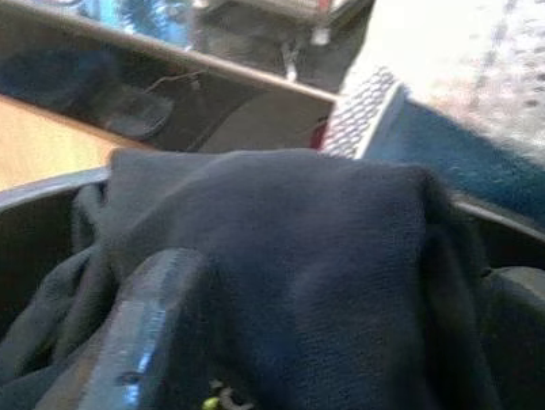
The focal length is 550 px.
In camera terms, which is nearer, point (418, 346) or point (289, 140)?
point (418, 346)

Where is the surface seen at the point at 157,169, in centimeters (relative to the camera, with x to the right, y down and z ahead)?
(-3.6, -1.1, 17.6)

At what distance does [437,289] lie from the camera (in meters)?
0.113

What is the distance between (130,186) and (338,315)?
0.296 feet

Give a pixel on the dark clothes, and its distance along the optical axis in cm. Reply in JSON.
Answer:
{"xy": [309, 264], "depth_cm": 11.3}

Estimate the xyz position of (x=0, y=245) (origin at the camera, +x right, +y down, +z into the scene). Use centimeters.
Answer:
(-9.7, 1.4, 20.0)

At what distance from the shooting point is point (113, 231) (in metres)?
0.158

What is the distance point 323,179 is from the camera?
0.434 ft

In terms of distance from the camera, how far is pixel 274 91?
0.405 m

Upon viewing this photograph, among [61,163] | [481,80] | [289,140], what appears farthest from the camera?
[61,163]

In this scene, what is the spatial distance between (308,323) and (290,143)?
1.040 ft

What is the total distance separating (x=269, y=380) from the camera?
10.4 centimetres

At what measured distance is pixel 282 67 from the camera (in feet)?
1.359

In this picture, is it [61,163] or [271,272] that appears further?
[61,163]

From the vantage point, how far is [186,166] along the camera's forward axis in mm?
173

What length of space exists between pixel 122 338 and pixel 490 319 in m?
0.061

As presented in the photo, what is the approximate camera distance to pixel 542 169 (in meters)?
0.214

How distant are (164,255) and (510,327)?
58mm
